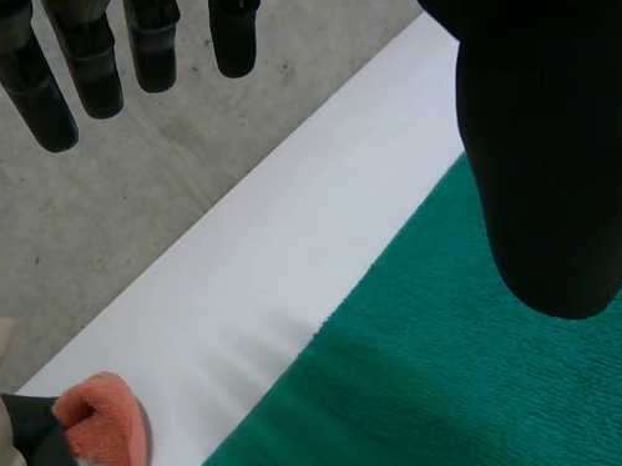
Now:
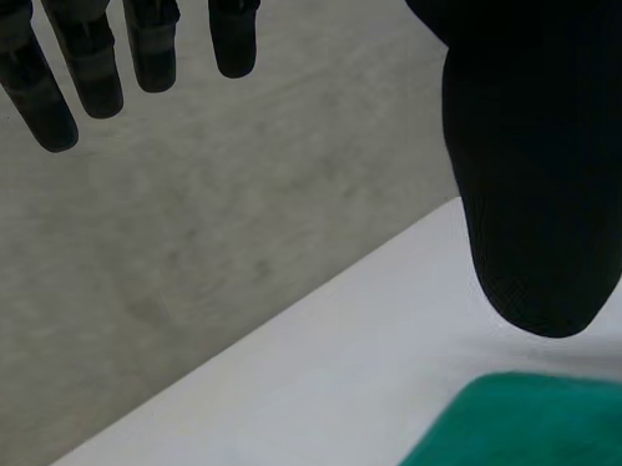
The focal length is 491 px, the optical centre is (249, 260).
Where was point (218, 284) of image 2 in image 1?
[245, 93]
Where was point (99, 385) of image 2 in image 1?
[151, 211]
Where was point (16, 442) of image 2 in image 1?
[91, 273]
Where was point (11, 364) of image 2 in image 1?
[66, 202]
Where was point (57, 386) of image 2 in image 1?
[114, 217]
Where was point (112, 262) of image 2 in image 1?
[135, 85]
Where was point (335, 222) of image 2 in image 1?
[355, 7]
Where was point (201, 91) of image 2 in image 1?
out of view
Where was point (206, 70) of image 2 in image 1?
out of view
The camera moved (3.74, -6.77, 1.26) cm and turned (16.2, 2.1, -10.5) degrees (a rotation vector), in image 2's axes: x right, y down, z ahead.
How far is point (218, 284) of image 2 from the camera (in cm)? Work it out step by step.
In image 1: (245, 93)
Lens distortion: small
Corrected for the turn = (245, 93) rotated by (-16.2, -2.1, 10.5) degrees = (244, 237)
Disparity in y = 237 − 284 = -47 px
Pixels from centre = 237 − 260 = -23 px
Depth = (focal length × move down − pixels from centre × move ahead) ÷ disparity = (491 × (-6.77) − (-23) × 1.26) ÷ (-47) = (-3324.07 − (-28.98)) ÷ (-47) = -3295.09 ÷ (-47) = 70.1 cm
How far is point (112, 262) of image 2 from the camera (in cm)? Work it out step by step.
In image 1: (135, 85)
Lens distortion: small
Corrected for the turn = (135, 85) rotated by (-16.2, -2.1, 10.5) degrees = (143, 211)
Disparity in y = 211 − 262 = -51 px
Pixels from centre = 211 − 260 = -49 px
Depth = (focal length × move down − pixels from centre × move ahead) ÷ disparity = (491 × (-6.77) − (-49) × 1.26) ÷ (-51) = (-3324.07 − (-61.74)) ÷ (-51) = -3262.33 ÷ (-51) = 64.0 cm
